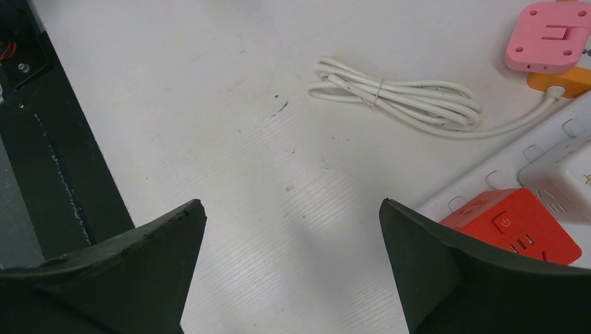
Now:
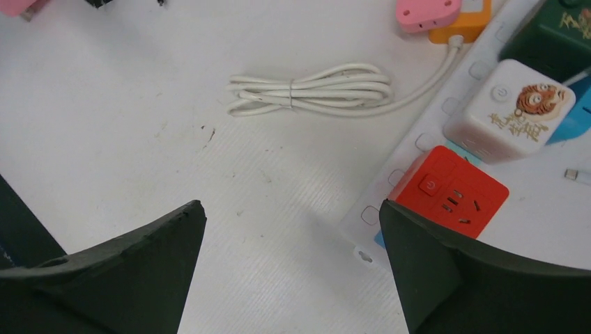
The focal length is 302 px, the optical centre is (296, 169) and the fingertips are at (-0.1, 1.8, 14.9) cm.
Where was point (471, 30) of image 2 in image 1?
[577, 86]
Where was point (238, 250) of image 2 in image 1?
[277, 223]
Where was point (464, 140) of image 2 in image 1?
[541, 190]
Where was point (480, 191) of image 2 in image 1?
[552, 243]
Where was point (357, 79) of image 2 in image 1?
[450, 98]
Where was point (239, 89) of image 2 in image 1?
[329, 72]
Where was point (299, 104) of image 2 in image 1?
[382, 105]
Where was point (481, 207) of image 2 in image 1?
[549, 258]
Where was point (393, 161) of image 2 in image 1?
[458, 188]
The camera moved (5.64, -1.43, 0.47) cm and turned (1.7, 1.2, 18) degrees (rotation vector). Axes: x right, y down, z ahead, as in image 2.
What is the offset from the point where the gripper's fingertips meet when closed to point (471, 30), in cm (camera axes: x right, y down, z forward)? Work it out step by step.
Same point in image 1: (577, 86)
Lens distortion: small
With the camera's turn undone = (577, 86) rotated by (-1.7, -1.2, -18) degrees = (526, 18)
Shift in x = 526 − 471 = 55 px
Pixels from centre = 526 − 296 = 230 px
Depth = (focal length × move right − pixels from centre × move ahead) ÷ shift = (302 × 5.64 − 230 × 0.47) ÷ 55 = (1703.28 − 108.1) ÷ 55 = 1595.18 ÷ 55 = 29.0 cm
Right of the camera ≈ 17.1 cm
Down from the camera ≈ -13.5 cm
Offset = (right, down, depth) − fingertips = (17.1, -13.5, 29.0) − (-0.1, 1.8, 14.9) = (17.2, -15.3, 14.1) cm
Between the fingers? no
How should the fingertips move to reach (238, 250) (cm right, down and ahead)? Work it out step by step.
Same point in image 1: (277, 223)
Lens distortion: small
With the camera's turn undone = (277, 223) rotated by (-1.7, -1.2, -18) degrees = (290, 236)
Shift in x = 290 − 238 = 52 px
Pixels from centre = 290 − 296 = -6 px
Depth = (focal length × move right − pixels from centre × move ahead) ÷ shift = (302 × 5.64 − (-6) × 0.47) ÷ 52 = (1703.28 − (-2.82)) ÷ 52 = 1706.1 ÷ 52 = 32.8 cm
Right of the camera = (x − centre x) × depth ÷ focal length = (238 − 296) × 32.8 ÷ 302 = -6.3 cm
Down from the camera = (y − centre y) × depth ÷ focal length = (250 − 169) × 32.8 ÷ 302 = 8.8 cm
Offset = (right, down, depth) − fingertips = (-6.3, 8.8, 32.8) − (-0.1, 1.8, 14.9) = (-6.2, 7.0, 17.9) cm
Between the fingers? no
